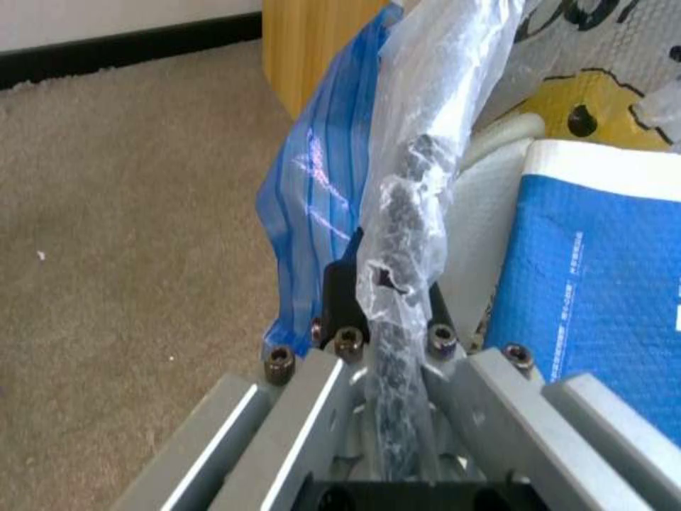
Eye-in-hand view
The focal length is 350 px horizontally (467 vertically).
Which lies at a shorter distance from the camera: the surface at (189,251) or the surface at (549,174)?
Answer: the surface at (549,174)
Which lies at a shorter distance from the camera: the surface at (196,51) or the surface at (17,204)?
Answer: the surface at (17,204)
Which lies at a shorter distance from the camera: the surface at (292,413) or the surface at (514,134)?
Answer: the surface at (292,413)
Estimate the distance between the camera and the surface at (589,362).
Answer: approximately 5.4 in
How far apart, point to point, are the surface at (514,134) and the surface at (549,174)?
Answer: approximately 0.9 in
